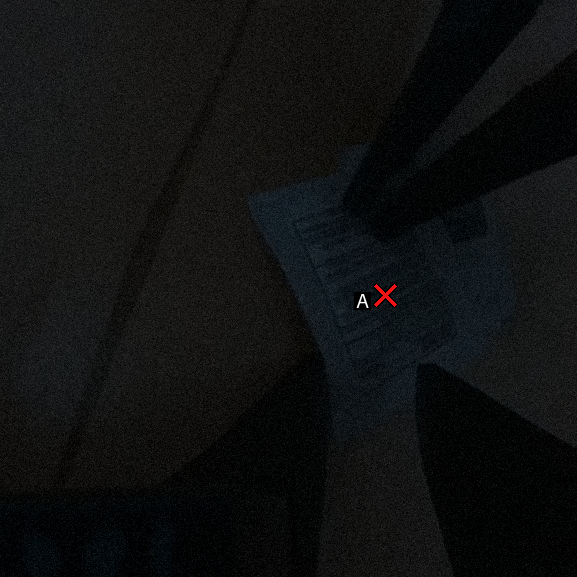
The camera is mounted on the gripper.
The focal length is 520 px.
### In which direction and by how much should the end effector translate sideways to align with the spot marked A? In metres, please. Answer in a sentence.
Taken left-right from the claw, the spot marked A is located 0.003 m right.

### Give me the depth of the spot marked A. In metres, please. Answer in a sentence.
Looking through the camera, the spot marked A is about 0.125 m away.

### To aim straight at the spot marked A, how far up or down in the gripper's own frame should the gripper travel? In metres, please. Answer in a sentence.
The TCP, moving up or down in the tool frame to center on the spot marked A, needs to go 0.012 m up.

